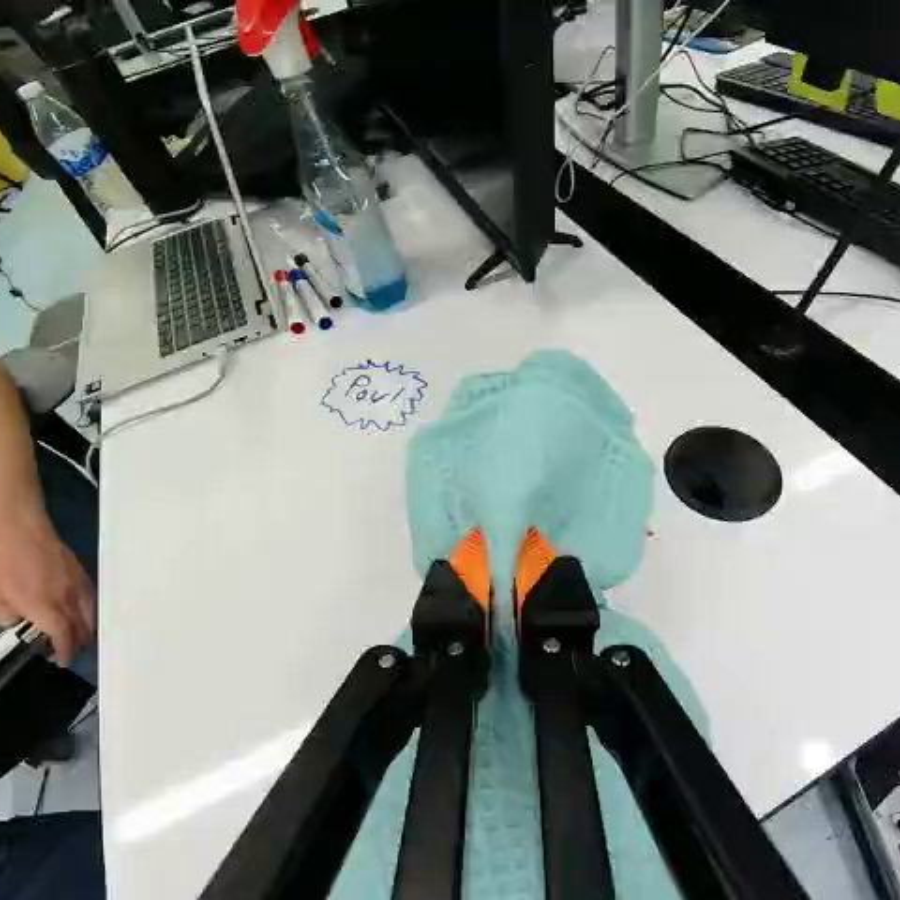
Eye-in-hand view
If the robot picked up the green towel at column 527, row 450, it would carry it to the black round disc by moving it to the right in the frame.
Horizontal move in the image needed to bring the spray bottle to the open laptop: left.
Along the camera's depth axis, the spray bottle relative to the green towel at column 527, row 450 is farther.
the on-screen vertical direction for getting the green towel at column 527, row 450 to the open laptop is up
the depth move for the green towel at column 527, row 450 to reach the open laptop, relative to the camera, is farther
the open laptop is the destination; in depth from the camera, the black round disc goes farther
